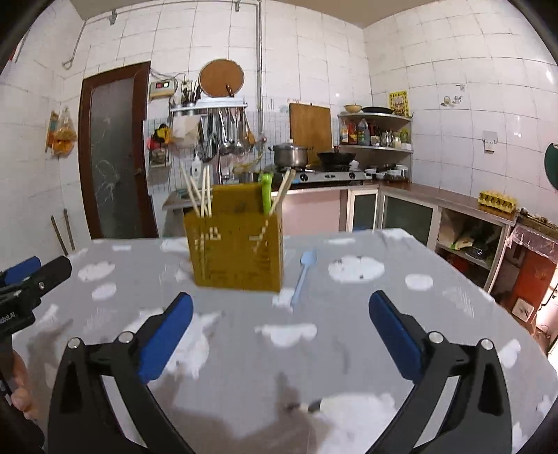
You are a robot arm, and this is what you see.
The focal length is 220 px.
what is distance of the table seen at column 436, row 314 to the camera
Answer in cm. Approx. 24 cm.
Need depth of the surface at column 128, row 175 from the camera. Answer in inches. Approx. 53 in.
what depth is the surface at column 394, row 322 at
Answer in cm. Approx. 8 cm.
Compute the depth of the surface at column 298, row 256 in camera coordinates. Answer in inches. Approx. 18 in.
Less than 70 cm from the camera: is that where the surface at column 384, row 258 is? Yes.
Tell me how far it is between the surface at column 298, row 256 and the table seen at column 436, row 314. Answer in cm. Approx. 30 cm.
